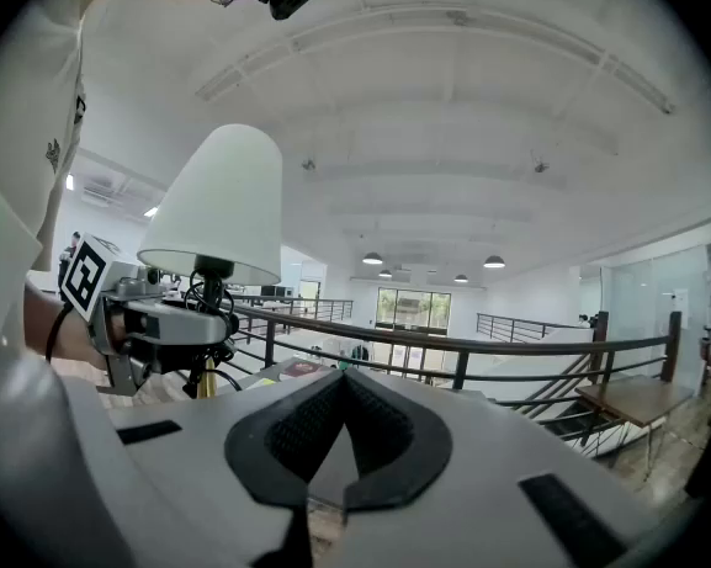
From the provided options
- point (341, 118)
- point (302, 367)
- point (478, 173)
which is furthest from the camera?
point (478, 173)

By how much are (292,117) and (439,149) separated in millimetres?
2446

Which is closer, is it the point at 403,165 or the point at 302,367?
the point at 302,367

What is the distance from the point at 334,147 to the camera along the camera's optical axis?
2854 mm

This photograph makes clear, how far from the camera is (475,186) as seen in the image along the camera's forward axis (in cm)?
337.8

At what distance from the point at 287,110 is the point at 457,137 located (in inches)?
103.33

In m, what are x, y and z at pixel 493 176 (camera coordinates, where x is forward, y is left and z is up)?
(2.897, -2.747, 2.080)

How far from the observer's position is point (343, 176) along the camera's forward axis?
3.606 meters

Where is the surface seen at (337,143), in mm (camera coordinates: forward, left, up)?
(2757, 296, 2453)

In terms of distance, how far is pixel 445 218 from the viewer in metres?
4.779

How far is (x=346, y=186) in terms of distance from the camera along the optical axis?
4012mm

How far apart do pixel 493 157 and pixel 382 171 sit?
210.2 centimetres

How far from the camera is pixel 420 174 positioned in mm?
3281

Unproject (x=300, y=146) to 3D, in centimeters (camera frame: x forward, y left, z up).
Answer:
(271.4, 94.8, 243.0)

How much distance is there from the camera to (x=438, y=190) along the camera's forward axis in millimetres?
3794

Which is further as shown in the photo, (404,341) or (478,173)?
(478,173)

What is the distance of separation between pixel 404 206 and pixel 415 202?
12.34 inches

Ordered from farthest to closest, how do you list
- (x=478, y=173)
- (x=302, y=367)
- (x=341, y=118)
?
(x=478, y=173)
(x=341, y=118)
(x=302, y=367)

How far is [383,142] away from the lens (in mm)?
2671

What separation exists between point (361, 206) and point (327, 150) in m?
2.006

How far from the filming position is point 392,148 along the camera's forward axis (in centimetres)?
279.1

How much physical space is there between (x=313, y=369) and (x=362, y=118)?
3.172m
